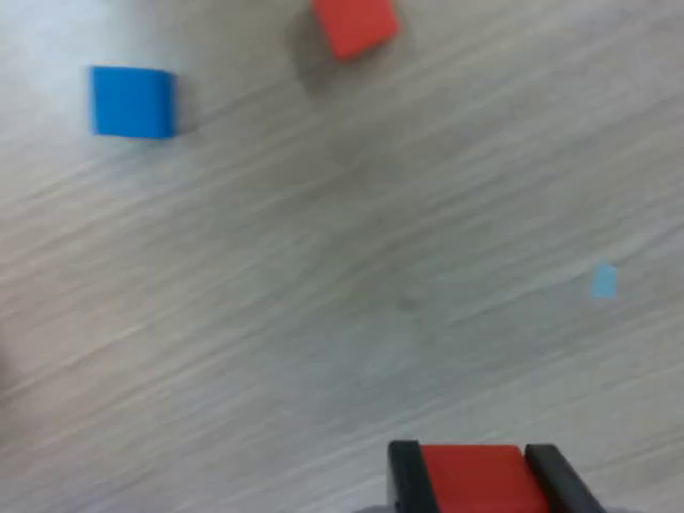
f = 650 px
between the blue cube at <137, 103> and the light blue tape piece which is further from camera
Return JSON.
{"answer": "light blue tape piece"}
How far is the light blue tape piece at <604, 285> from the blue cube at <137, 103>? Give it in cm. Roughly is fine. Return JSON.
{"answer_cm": 21}
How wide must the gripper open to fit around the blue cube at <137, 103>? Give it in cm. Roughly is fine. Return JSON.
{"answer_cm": 3}
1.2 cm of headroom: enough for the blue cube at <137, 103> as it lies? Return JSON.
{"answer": false}
